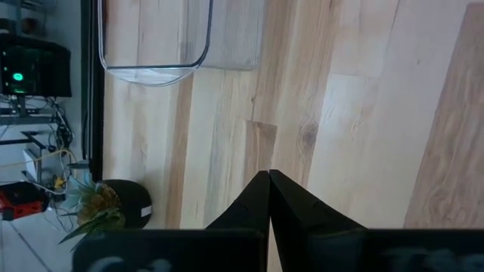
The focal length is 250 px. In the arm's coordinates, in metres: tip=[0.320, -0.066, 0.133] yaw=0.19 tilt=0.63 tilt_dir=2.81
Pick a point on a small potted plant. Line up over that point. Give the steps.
Small potted plant: pixel (110, 203)
Spot straight below the gripper: (338, 151)
Error right in the image ≈ -0.285 m
Error up in the image ≈ -0.080 m
Image right, in the arm's axes = (cos(yaw), sin(yaw)) = (cos(0.19), sin(0.19)) = (0.982, 0.189)
Image up, in the arm's axes = (-sin(yaw), cos(yaw)) = (-0.189, 0.982)
Move = error right × image right + error up × image up = -0.285 × (0.982, 0.189) + (-0.080) × (-0.189, 0.982) = (-0.265, -0.132) m
New position = tip + move = (0.320, -0.066) + (-0.265, -0.132) = (0.055, -0.198) m
Distance to move = √((-0.265)² + (-0.132)²) = 0.296 m
Lined up before the move (within 0.02 m)? 0.296 ≥ 0.02, so no
